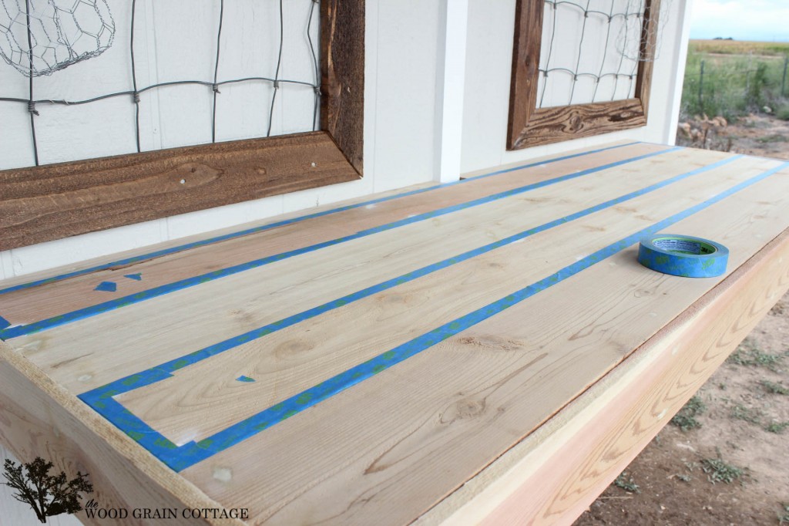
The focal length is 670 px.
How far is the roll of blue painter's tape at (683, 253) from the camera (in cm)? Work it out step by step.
Edge pixels: (638, 249), (727, 262)
Real size ≈ 15.2 cm
Size in the image = sqrt((727 - 638)^2 + (262 - 249)^2) = 90 px
Distance from the camera = focal length * real size / size in the image = 670 * 15.2 / 90 = 113.2 cm
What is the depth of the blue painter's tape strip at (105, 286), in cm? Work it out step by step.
Edge pixels: (95, 286), (117, 288)
Real size ≈ 3.2 cm
Size in the image = sqrt((117 - 95)^2 + (288 - 286)^2) = 22 px
Distance from the camera = focal length * real size / size in the image = 670 * 3.2 / 22 = 97.5 cm
